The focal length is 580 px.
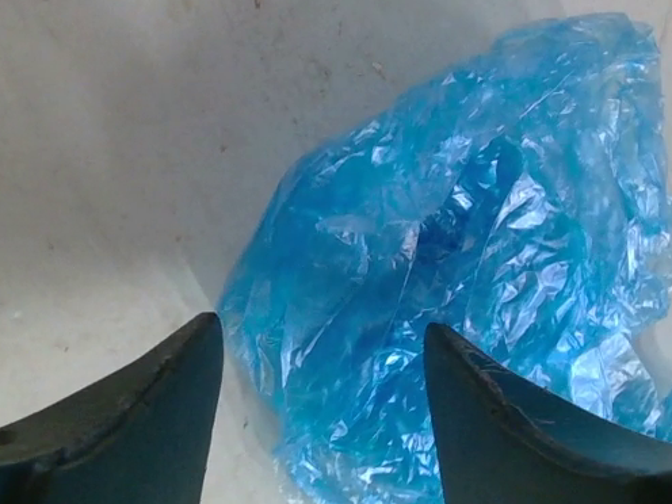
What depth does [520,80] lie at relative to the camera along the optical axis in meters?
0.141

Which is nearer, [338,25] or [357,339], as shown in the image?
[357,339]

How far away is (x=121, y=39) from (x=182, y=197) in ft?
0.146

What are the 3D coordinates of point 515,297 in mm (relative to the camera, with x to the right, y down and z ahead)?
(47, 12, 152)

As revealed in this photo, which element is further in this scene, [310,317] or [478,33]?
[478,33]

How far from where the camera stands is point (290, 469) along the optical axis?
6.81 inches

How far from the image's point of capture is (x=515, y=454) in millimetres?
78

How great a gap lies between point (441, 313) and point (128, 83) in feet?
0.341

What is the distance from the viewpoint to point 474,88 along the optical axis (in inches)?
5.54

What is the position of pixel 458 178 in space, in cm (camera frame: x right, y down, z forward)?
(3.0, -1.8, 14.2)

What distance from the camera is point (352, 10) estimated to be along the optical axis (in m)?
0.168

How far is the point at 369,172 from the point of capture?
5.46 inches

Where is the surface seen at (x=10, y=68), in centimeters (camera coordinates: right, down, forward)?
(-8.6, -4.8, 15.1)

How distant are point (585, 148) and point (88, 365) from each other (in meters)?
0.147

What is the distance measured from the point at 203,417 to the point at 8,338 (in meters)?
0.068

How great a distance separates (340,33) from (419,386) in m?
0.102

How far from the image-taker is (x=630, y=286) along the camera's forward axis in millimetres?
162

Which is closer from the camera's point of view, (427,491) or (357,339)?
(357,339)

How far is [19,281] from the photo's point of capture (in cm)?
15.7

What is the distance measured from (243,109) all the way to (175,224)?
0.124 feet

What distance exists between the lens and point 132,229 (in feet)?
0.532
